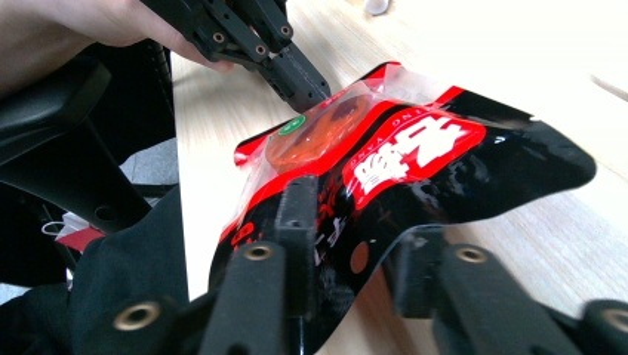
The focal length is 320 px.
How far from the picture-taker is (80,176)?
0.32 meters

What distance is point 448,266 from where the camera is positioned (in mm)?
65

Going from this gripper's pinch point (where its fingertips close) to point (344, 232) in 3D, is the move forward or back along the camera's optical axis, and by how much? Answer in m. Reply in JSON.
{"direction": "back", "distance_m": 0.024}

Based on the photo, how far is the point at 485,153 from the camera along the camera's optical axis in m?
0.08

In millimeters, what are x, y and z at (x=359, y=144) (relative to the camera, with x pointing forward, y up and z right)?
(104, 11, 15)

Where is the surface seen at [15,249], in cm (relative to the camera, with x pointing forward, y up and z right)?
(95.6, -21.5, -89.0)

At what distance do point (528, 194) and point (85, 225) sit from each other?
1.14 metres

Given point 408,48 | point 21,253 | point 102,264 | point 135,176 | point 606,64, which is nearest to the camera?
point 606,64

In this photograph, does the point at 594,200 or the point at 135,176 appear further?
the point at 135,176

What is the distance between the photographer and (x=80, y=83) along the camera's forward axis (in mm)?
254

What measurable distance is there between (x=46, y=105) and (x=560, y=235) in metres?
0.32

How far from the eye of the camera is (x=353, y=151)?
0.10m

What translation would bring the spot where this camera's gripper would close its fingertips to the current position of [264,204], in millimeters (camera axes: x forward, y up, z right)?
(2, -3, -26)

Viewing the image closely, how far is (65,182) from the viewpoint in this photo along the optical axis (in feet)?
1.02

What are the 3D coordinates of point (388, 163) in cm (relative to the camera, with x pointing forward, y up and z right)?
(9.1, 0.4, 2.1)

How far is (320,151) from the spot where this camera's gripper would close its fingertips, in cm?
2.0

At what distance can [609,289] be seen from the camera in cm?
10.1

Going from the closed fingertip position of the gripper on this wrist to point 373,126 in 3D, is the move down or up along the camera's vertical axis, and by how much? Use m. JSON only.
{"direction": "up", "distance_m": 0.023}

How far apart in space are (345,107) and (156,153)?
4.981ft

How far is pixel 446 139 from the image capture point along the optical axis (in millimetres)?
83

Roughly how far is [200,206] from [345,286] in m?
0.14

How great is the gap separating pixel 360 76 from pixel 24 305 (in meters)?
0.31

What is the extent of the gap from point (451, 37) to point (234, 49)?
0.13 meters

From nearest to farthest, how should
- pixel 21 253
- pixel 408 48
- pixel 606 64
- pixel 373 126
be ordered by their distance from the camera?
pixel 373 126 → pixel 606 64 → pixel 408 48 → pixel 21 253

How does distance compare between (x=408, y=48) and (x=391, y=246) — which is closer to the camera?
(x=391, y=246)

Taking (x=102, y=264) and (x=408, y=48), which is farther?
(x=102, y=264)

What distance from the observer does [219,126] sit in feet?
0.80
